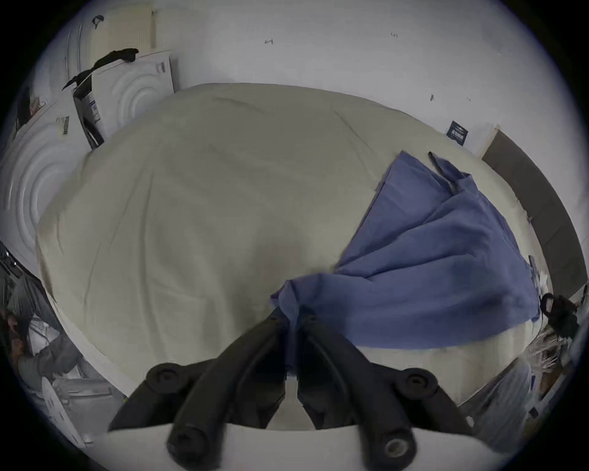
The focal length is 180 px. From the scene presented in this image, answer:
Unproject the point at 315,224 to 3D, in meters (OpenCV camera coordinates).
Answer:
(0.021, -0.011, 0.171)

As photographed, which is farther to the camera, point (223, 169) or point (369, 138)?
point (369, 138)

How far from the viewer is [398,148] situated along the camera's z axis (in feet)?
1.010

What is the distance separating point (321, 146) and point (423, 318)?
0.276m

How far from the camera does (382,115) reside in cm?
50.0

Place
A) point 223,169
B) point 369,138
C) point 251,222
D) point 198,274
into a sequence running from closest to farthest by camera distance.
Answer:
point 198,274, point 251,222, point 223,169, point 369,138

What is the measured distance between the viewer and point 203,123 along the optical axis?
11.41 inches

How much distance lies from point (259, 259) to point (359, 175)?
0.173 metres

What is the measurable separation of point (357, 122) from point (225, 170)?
35.8 cm

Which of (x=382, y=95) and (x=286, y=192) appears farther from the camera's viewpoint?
(x=382, y=95)

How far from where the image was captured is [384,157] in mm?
265

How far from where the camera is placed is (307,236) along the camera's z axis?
0.165m

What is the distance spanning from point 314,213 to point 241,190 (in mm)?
84

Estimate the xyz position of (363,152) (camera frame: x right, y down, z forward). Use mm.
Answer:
(118, -142, 262)

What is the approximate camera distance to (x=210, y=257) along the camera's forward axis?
0.145 m

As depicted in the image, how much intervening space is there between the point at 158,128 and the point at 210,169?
1.004ft

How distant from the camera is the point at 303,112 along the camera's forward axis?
1.185ft

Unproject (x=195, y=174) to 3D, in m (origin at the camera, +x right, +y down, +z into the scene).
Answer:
(-0.127, -0.078, 0.194)

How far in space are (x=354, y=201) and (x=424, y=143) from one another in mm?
465

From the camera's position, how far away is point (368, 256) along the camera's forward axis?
17.2cm

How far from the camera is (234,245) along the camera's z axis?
152 millimetres

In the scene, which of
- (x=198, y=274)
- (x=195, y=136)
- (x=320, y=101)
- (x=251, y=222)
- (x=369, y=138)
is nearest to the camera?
(x=198, y=274)
